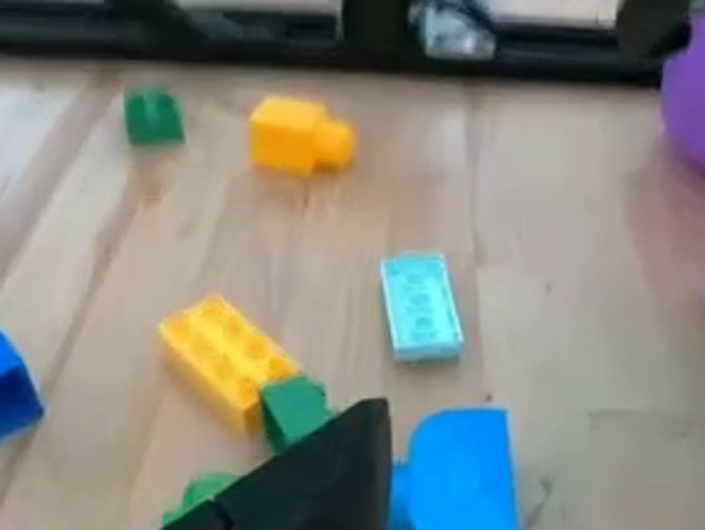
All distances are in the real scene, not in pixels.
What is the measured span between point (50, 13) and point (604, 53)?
402 millimetres

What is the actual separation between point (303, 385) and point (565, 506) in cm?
11.5

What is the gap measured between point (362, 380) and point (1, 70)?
0.378 m

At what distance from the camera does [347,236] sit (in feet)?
1.458

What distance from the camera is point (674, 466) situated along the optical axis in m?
0.318

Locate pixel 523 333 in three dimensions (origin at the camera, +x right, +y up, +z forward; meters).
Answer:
(0.084, -0.033, 0.383)

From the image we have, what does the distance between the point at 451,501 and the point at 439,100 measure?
0.346 meters

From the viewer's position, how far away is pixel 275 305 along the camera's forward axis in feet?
1.325

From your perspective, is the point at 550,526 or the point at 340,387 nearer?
the point at 550,526

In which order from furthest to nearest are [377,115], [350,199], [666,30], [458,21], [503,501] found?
[458,21], [377,115], [350,199], [503,501], [666,30]

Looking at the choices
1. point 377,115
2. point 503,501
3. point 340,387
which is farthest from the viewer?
point 377,115

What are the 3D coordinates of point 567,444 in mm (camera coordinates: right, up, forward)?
(92, -77, 330)

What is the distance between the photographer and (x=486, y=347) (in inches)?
14.81

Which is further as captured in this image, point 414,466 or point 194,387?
point 194,387

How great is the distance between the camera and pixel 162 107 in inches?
20.20

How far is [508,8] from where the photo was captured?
651 mm

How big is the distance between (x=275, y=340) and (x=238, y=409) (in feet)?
0.196

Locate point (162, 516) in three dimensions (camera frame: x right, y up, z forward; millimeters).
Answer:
(-71, -95, 315)

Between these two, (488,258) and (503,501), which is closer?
(503,501)

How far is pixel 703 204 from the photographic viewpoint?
46.3 centimetres

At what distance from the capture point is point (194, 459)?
335 millimetres

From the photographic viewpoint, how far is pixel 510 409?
34.7cm

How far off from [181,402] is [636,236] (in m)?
0.258
